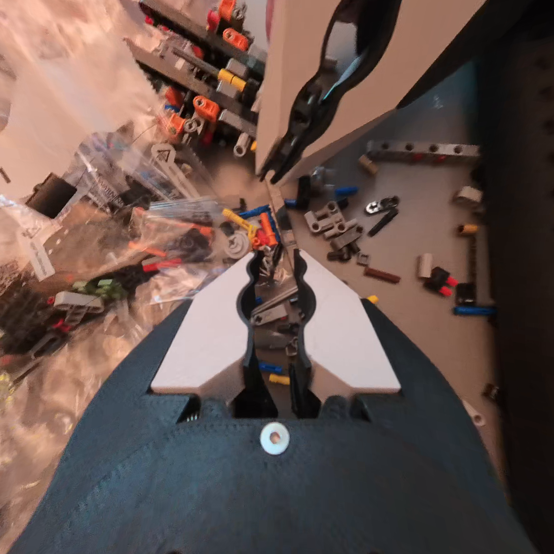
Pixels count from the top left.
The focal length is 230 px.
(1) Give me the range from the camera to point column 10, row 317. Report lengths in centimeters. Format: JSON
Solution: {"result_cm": 13.2}
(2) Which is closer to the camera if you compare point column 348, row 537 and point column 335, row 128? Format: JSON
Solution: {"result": "point column 348, row 537"}
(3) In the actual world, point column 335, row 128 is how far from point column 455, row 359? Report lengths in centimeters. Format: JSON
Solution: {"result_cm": 16.1}
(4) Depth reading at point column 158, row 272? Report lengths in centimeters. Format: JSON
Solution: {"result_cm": 15.4}
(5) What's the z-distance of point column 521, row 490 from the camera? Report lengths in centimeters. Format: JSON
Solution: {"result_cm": 13.3}
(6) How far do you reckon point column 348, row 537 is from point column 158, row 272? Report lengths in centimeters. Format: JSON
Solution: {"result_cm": 15.4}
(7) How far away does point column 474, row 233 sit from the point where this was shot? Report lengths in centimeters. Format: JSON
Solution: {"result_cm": 15.8}
